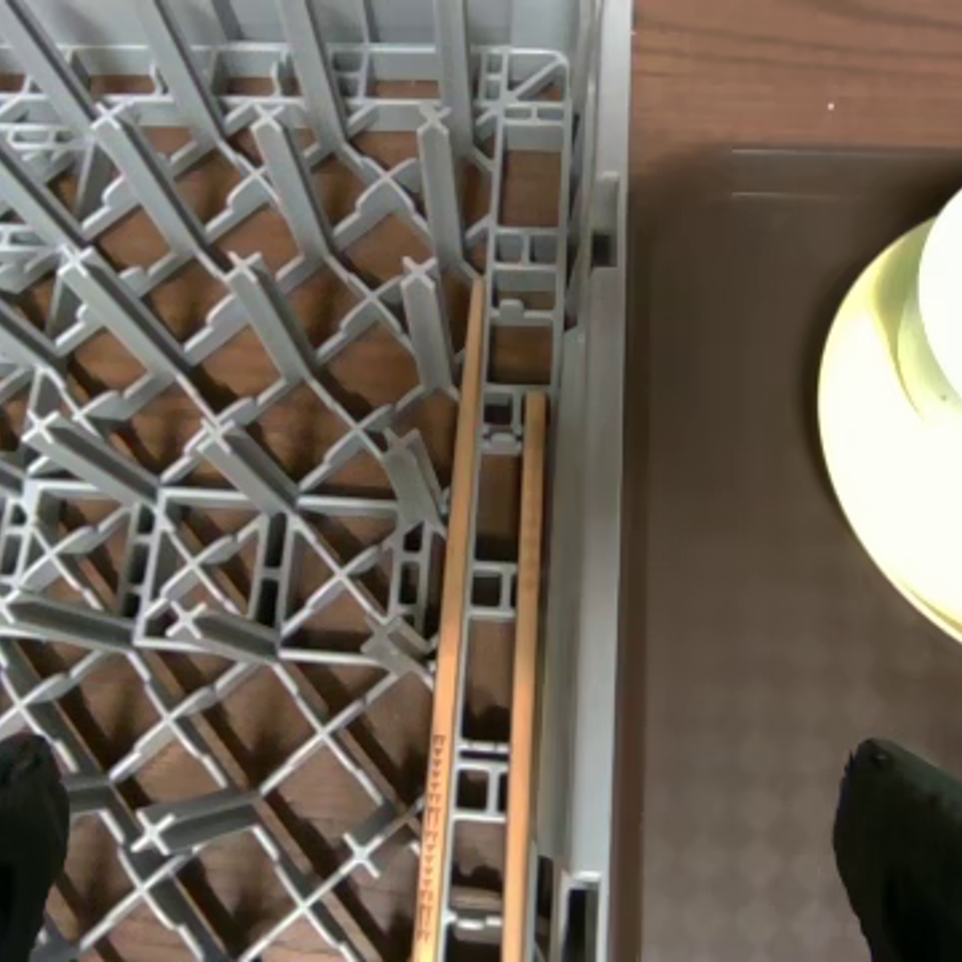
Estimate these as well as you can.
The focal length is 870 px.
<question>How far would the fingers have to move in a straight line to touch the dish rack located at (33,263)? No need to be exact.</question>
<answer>34 cm.</answer>
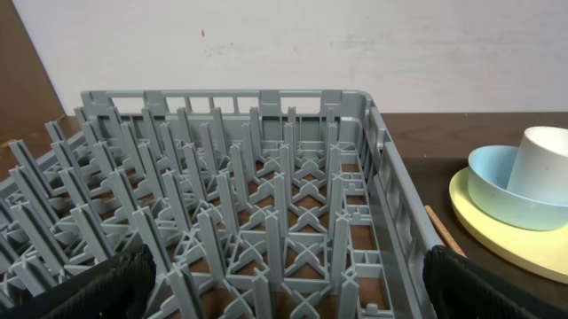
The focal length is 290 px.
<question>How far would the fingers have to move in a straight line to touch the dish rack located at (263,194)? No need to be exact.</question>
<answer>28 cm.</answer>
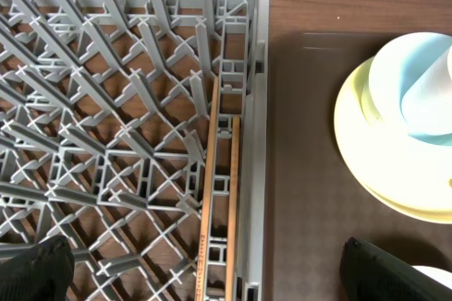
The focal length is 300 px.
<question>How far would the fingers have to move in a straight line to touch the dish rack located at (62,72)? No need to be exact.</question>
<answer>34 cm.</answer>
